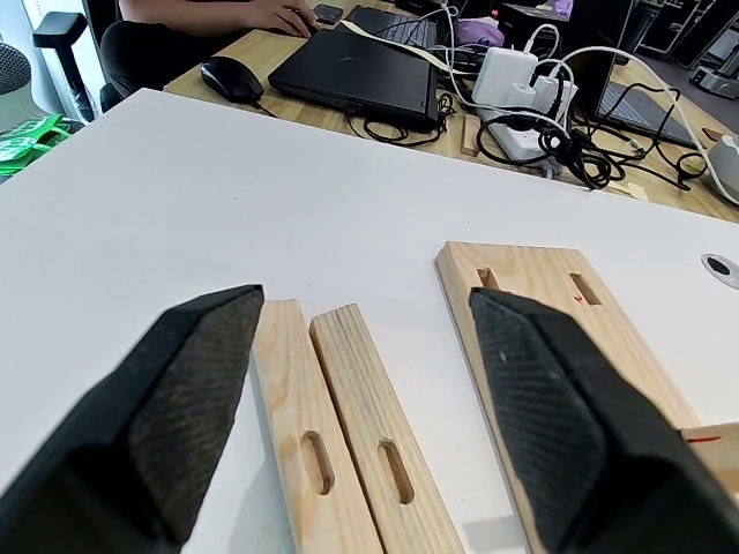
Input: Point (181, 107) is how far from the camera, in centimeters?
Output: Approx. 42.5 centimeters.
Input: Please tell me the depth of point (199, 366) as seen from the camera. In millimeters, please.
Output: Approx. 68 millimeters.
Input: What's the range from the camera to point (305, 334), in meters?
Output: Approx. 0.223 meters.
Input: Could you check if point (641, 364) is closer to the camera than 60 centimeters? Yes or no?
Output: Yes.
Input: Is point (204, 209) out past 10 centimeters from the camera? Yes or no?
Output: Yes.
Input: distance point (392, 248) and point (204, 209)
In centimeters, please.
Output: Approx. 17.2 centimeters.
